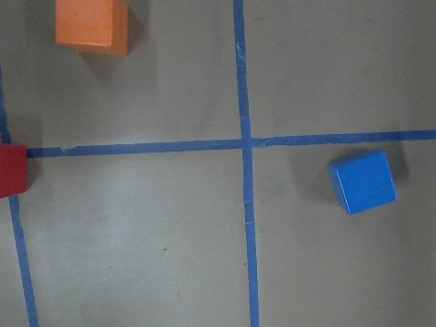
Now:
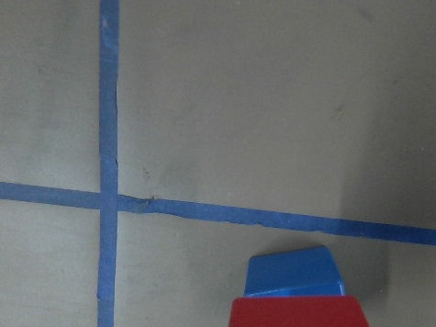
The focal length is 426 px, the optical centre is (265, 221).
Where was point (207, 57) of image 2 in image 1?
[292, 55]
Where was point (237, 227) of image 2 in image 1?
[318, 146]
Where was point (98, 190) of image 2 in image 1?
[240, 137]
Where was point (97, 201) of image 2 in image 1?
[240, 144]
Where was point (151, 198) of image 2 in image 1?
[270, 137]
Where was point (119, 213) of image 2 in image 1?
[252, 149]
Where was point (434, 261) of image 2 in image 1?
[431, 148]
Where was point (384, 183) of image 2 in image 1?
[395, 108]
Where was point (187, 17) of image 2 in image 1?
[280, 37]
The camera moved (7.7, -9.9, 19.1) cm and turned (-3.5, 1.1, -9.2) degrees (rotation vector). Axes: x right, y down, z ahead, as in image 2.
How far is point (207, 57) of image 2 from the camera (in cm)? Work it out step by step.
In image 1: (292, 55)
Lens distortion: small
Corrected for the turn = (292, 55) rotated by (3.5, -1.1, 9.2) degrees = (313, 31)
Shift in x = 313 - 207 = 106 px
Pixels from centre = 313 - 265 = 48 px
Depth = (focal length * move right - pixels from centre * move ahead) / shift = (426 * 7.7 - 48 * 19.1) / 106 = (3280.2 - 916.8) / 106 = 2363.4 / 106 = 22.3 cm
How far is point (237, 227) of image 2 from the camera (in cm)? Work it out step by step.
In image 1: (318, 146)
Lens distortion: small
Corrected for the turn = (318, 146) rotated by (3.5, -1.1, 9.2) degrees = (324, 128)
Shift in y = 128 - 227 = -99 px
Pixels from centre = 128 - 221 = -93 px
Depth = (focal length * move down - pixels from centre * move ahead) / shift = (426 * (-9.9) - (-93) * 19.1) / (-99) = (-4217.4 - (-1776.3)) / (-99) = -2441.1 / (-99) = 24.7 cm
